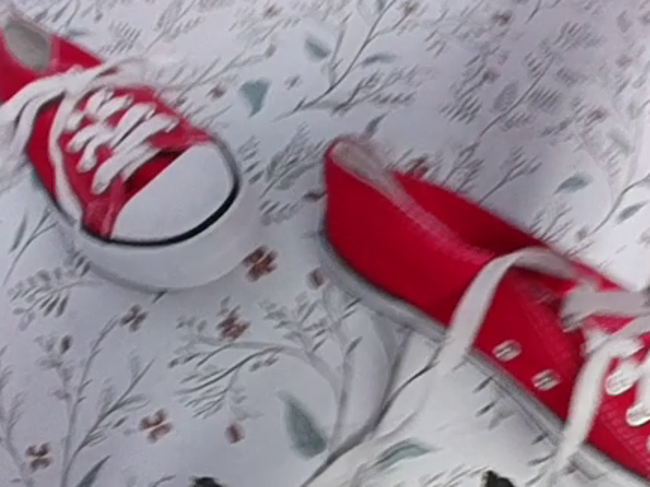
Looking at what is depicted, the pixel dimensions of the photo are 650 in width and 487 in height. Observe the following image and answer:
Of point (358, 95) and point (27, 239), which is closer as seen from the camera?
point (27, 239)

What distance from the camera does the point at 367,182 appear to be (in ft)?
0.636

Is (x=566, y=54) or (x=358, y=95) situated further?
(x=566, y=54)

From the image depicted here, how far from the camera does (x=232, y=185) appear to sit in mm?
221

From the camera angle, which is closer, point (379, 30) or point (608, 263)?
point (608, 263)

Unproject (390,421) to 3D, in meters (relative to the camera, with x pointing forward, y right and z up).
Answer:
(0.211, 0.028, -0.077)

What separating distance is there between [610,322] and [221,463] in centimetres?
16.8

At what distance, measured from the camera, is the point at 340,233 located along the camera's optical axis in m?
0.216

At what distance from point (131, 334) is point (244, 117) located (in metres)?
0.145

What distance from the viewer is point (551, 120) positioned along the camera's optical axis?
0.989 ft

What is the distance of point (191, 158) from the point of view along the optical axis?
229 millimetres

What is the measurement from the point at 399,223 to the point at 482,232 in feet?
0.153

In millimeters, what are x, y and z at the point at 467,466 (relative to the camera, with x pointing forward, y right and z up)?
(199, 60, -96)

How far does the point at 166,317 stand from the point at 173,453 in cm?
6.5

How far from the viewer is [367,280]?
0.215 meters

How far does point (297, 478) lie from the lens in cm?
19.9

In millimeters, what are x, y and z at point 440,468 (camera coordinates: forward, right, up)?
(200, 48, -95)

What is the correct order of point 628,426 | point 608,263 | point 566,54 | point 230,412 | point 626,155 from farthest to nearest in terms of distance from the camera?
point 566,54, point 626,155, point 608,263, point 230,412, point 628,426

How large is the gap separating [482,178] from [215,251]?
0.504 ft

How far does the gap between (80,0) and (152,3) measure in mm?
80

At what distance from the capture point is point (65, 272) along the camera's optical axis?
0.822 ft

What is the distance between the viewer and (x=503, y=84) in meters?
0.318

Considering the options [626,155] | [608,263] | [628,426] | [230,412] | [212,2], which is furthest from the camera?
[212,2]
